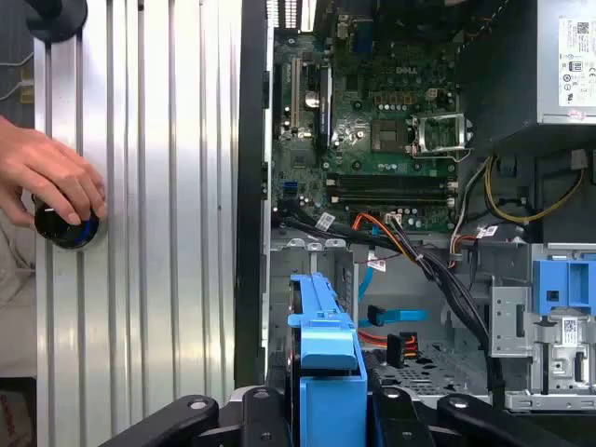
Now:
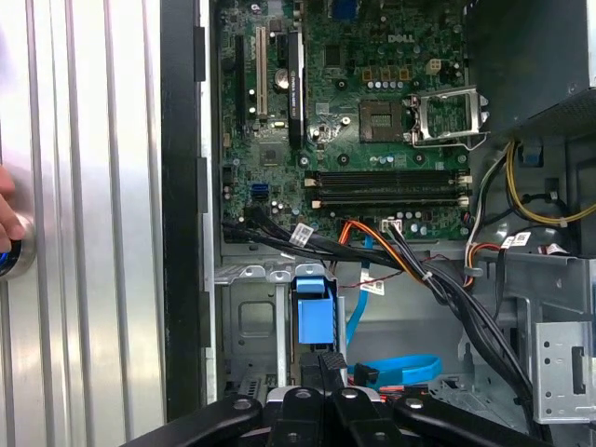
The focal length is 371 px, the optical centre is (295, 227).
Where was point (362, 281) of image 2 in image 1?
[369, 259]
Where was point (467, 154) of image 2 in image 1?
[455, 164]
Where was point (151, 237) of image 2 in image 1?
[200, 220]
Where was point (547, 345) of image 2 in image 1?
[499, 302]
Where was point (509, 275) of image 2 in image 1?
[482, 258]
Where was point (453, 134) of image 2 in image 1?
[444, 148]
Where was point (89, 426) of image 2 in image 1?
[144, 370]
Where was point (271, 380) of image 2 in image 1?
[293, 337]
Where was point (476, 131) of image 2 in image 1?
[462, 147]
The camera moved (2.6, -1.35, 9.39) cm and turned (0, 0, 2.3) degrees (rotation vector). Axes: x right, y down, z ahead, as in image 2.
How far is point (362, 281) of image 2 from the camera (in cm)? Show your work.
Same point in image 1: (369, 259)
Lens distortion: small
Without the rotation = (369, 259) rotated by (0, 0, -2.3) degrees = (370, 256)
Parallax in y = 256 - 281 = -25 px
Pixels from centre = 256 - 227 = 29 px
Depth = (focal length * move down - pixels from centre * move ahead) / parallax = (371 * (-1.35) - 29 * 9.39) / (-25) = (-500.85 - 272.31) / (-25) = -773.16 / (-25) = 30.9 cm
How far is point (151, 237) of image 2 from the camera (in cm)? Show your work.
Same point in image 1: (200, 220)
Lens distortion: small
Without the rotation = (200, 220) rotated by (0, 0, -2.3) degrees = (200, 224)
Parallax in x = 200 - 151 = 49 px
Pixels from centre = 200 - 295 = -95 px
Depth = (focal length * move right - pixels from centre * move ahead) / parallax = (371 * 2.6 - (-95) * 9.39) / 49 = (964.6 - (-892.05)) / 49 = 1856.65 / 49 = 37.9 cm
